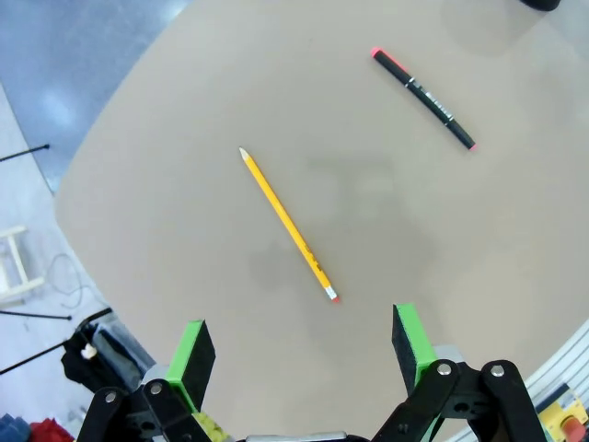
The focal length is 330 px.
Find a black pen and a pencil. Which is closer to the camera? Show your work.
Black pen: at (385, 60), depth ~ 28.7 cm
Pencil: at (248, 160), depth ~ 33.3 cm
Comparison: 28.7 < 33.3
Closer: black pen
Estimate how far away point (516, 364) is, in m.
0.29
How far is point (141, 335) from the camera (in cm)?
39.8
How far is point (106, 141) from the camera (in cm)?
38.1
